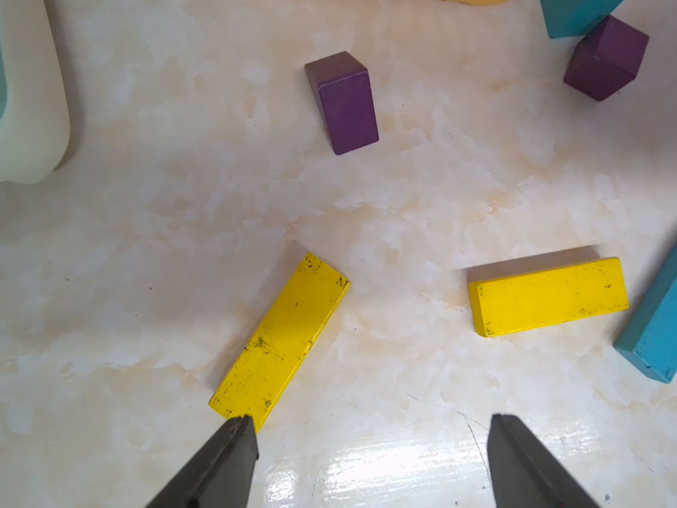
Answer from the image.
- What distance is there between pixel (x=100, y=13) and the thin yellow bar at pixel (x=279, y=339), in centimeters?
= 21.0
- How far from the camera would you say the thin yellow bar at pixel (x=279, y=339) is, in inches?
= 7.7
